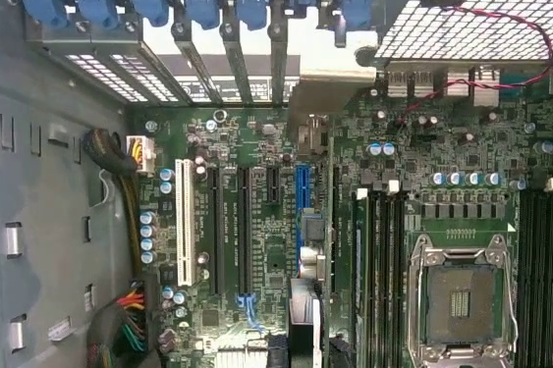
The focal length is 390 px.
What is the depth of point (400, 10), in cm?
17.5
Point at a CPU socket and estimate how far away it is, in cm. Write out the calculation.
Pixel: (461, 311)
Opposite edges: (462, 247), (462, 365)
Size in pixels = 365 - 247 = 118 px
True size ≈ 8.5 cm
Distance = focal length * true size / size in pixels = 390 * 8.5 / 118 = 28.1 cm
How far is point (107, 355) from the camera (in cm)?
21.0
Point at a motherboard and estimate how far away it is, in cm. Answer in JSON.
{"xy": [430, 214], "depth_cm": 27.3}
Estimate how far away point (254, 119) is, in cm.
27.2
